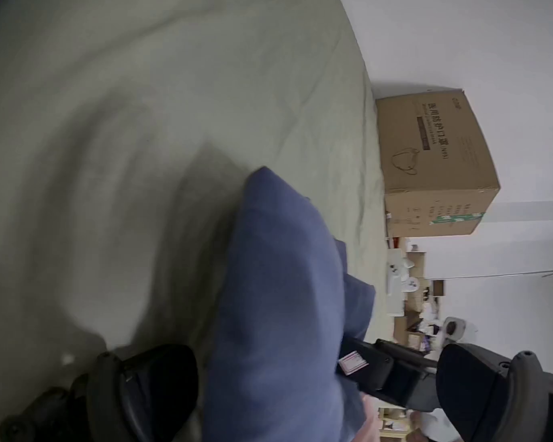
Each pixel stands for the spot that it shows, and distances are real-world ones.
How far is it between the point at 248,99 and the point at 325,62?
0.789 feet

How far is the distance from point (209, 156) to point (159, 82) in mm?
45

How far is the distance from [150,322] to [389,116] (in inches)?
46.00

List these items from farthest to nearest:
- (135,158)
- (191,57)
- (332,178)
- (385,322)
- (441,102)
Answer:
1. (441,102)
2. (385,322)
3. (332,178)
4. (191,57)
5. (135,158)

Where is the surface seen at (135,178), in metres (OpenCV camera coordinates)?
(-0.054, -0.017, 0.077)

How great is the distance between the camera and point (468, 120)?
716 millimetres

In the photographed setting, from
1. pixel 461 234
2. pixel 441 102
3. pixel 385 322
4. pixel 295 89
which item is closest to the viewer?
pixel 295 89

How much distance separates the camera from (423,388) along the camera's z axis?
118 mm

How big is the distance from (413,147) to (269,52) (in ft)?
2.894

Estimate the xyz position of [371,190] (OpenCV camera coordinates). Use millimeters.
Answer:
(232, -81, 532)

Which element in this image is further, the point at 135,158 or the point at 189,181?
the point at 189,181

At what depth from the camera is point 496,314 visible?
2.082 metres

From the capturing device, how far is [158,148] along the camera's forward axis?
0.086 m

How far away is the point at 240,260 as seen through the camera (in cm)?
8.7

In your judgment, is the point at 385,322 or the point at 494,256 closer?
the point at 385,322

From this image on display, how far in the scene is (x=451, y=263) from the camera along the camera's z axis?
2.465m

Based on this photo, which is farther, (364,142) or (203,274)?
(364,142)

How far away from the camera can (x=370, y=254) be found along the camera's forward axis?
467 mm

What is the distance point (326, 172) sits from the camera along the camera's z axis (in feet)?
0.826

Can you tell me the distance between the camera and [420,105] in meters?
0.869

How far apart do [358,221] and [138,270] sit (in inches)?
14.29

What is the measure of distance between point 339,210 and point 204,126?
0.213 m

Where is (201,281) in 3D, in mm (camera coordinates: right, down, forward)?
(-36, 27, 102)
